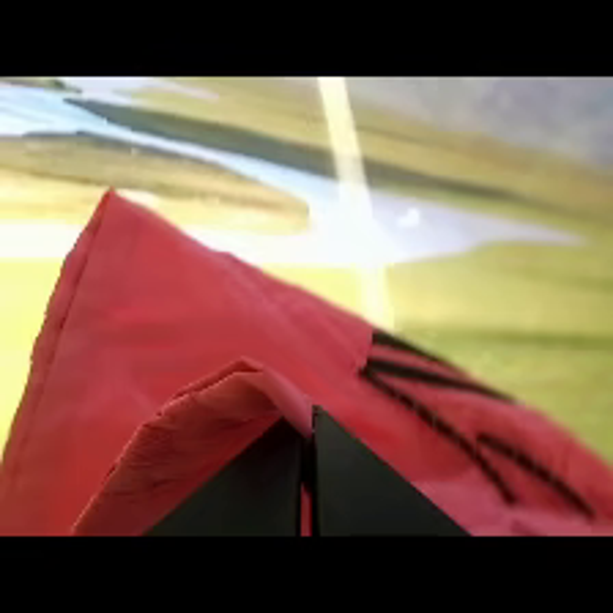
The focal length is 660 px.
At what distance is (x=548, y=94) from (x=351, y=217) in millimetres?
333

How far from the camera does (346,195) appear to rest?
442 mm

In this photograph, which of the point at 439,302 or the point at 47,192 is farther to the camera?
the point at 439,302

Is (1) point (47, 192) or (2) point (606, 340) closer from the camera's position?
(1) point (47, 192)

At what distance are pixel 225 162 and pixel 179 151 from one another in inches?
1.17

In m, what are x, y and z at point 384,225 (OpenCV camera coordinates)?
(0.068, -0.063, 0.451)

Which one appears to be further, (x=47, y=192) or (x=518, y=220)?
(x=518, y=220)

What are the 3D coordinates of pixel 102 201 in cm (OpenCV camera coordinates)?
(-9.6, -6.1, 34.6)

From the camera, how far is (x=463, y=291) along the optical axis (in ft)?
1.55

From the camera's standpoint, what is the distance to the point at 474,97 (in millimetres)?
571

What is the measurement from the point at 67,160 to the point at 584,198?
47.5cm

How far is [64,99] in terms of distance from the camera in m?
0.35

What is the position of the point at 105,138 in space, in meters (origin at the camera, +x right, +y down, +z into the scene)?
(-0.099, -0.098, 0.360)

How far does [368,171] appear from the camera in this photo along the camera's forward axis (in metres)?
0.46

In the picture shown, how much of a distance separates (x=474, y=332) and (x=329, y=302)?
0.13m

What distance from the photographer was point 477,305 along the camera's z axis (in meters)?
0.47

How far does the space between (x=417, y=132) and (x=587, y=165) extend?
22.9 cm

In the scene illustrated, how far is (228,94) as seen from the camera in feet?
1.37

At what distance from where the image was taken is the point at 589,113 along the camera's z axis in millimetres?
676

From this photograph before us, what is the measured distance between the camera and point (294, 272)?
0.40 meters

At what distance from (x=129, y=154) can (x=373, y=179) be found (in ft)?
0.58
